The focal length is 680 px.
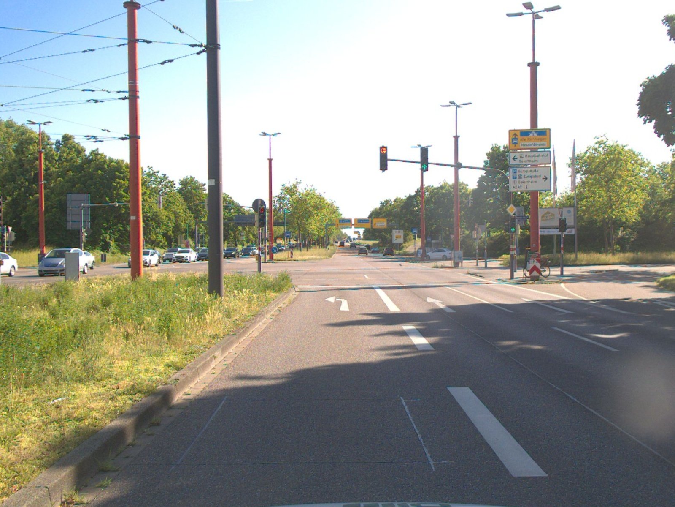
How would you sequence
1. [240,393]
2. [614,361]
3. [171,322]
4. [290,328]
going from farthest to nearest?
[290,328] → [171,322] → [614,361] → [240,393]

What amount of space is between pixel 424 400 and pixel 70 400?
3.39 meters

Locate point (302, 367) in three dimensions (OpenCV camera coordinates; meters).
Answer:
(-0.45, 1.40, 8.78)

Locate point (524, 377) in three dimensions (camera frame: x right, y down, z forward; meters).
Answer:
(2.28, 1.45, 8.26)

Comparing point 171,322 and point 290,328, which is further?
point 290,328

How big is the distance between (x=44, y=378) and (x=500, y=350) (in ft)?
21.1

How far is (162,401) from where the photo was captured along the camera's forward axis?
6.32 meters

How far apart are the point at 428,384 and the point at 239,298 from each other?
7.92 meters

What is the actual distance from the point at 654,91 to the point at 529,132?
9.55m

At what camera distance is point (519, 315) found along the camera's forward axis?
15.7 meters

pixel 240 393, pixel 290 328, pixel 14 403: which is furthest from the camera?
pixel 290 328

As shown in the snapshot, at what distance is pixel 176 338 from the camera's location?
9.74 metres

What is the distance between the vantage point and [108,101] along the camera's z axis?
25.4 metres

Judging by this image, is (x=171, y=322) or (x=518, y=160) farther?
(x=518, y=160)

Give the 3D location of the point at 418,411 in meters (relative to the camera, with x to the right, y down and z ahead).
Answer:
(0.77, 1.43, 6.45)

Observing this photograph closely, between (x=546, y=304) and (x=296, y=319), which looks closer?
(x=296, y=319)

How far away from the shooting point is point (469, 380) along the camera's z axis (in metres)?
8.01

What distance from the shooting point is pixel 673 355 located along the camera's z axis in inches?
388

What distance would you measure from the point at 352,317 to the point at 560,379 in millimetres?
7392

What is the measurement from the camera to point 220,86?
14709mm

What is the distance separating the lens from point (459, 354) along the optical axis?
392 inches

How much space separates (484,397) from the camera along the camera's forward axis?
711 centimetres

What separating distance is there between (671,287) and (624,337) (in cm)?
1640
